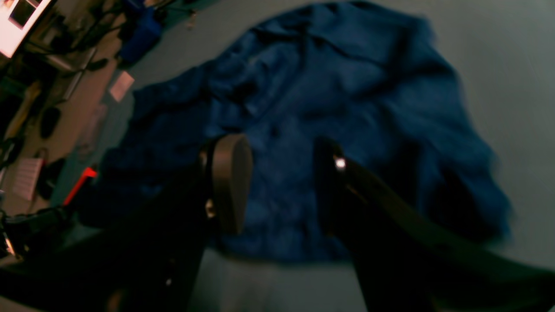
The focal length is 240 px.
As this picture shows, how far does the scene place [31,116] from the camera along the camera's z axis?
0.876 m

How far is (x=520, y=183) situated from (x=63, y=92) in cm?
112.2

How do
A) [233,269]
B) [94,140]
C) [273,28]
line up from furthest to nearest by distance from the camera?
[94,140]
[273,28]
[233,269]

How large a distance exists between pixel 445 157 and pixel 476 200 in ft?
0.121

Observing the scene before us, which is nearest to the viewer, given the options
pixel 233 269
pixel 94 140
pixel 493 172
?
pixel 493 172

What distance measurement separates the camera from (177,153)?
0.358 metres

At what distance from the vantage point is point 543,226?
15.0cm

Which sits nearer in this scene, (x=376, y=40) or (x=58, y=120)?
(x=376, y=40)

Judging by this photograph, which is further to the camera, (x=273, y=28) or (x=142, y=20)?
(x=142, y=20)

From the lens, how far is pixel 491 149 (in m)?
0.177

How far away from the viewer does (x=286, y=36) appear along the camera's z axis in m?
0.322

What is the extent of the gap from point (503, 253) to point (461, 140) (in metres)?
0.084

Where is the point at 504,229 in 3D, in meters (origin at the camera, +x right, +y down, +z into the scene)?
(0.153, 0.049, 0.158)

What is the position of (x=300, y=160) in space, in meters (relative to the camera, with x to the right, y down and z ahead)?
(0.023, 0.004, 0.246)

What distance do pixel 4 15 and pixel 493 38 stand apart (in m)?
1.073

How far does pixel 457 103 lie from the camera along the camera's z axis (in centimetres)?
19.7

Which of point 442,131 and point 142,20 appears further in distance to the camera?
point 142,20

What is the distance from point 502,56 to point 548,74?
0.111 ft

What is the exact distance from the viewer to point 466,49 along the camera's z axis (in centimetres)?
21.1

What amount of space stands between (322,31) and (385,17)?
7.1 cm

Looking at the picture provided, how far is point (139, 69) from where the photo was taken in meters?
0.548

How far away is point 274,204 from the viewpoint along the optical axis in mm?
244

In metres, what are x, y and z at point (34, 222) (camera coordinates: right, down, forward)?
(-0.457, 0.124, 0.438)
